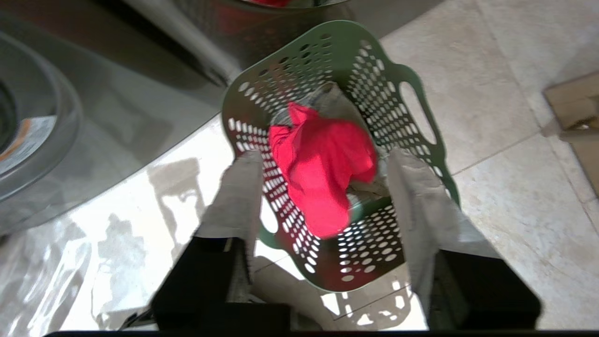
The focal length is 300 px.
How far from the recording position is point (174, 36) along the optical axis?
422mm

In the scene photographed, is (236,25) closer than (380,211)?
Yes

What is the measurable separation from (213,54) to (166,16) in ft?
0.410

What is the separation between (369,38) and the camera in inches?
17.90

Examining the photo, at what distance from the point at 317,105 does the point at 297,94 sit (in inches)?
2.16

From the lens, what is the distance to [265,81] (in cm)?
54.3

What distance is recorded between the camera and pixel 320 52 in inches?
21.12

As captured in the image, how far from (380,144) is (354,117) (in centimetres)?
8.6

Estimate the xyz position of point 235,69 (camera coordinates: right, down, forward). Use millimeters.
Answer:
(-122, -188, 556)

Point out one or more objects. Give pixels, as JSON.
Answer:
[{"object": "bright pink-red garment", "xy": [323, 172]}, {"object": "laundry basket", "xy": [412, 93]}]

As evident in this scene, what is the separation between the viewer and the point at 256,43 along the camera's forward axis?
491 mm

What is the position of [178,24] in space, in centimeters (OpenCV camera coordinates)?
(-15.5, -18.4, 37.5)

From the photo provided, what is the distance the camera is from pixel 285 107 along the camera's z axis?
27.73 inches

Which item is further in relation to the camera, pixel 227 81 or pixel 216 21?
pixel 227 81

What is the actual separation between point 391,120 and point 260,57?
0.269m

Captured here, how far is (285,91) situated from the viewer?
2.072ft

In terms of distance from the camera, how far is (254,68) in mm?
485
